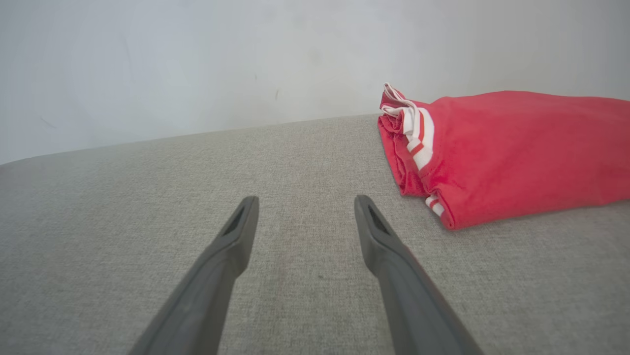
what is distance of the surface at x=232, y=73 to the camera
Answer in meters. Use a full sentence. In camera coordinates, the surface at x=232, y=73 has a depth of 0.434 meters.
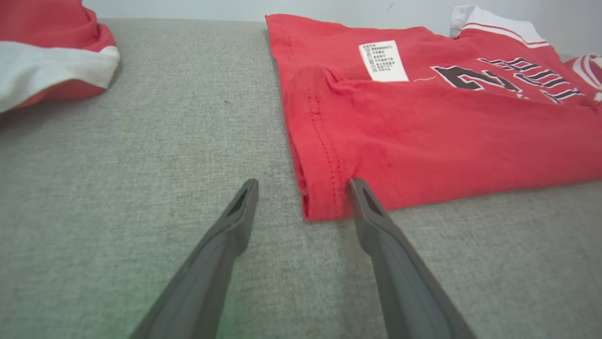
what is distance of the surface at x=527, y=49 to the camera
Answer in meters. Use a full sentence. In camera coordinates, the surface at x=527, y=49 has a depth of 0.274 meters.
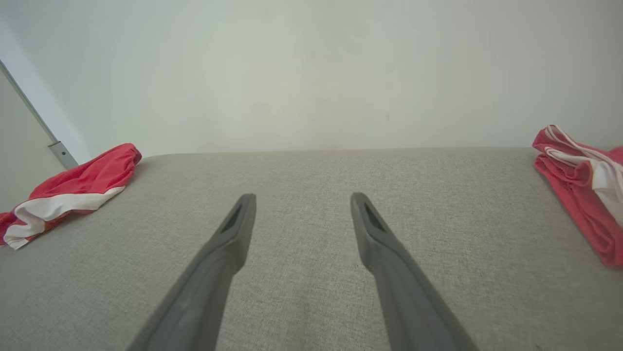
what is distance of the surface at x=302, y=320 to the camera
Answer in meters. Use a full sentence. In camera coordinates, the surface at x=302, y=320 has a depth of 0.143 meters.
